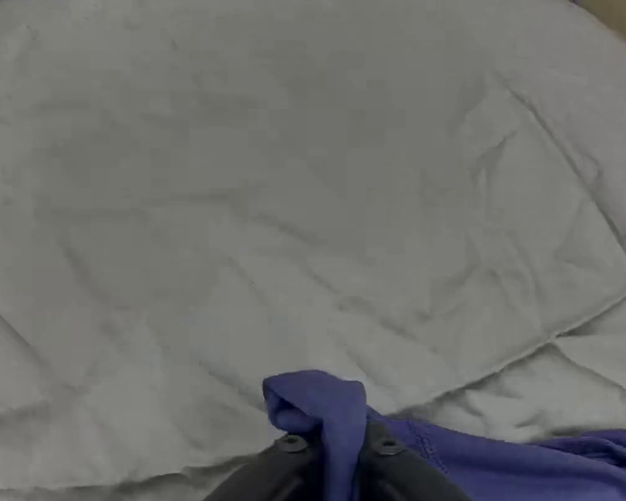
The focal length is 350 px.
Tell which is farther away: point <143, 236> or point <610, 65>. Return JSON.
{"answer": "point <610, 65>"}
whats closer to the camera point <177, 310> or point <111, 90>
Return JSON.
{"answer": "point <177, 310>"}
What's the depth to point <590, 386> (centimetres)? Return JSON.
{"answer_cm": 13.2}
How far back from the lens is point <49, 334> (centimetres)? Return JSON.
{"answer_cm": 12.1}
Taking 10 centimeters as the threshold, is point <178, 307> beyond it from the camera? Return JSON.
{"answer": true}
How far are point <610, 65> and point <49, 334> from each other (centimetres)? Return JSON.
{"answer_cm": 81.7}
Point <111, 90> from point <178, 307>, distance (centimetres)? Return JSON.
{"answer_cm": 16.4}
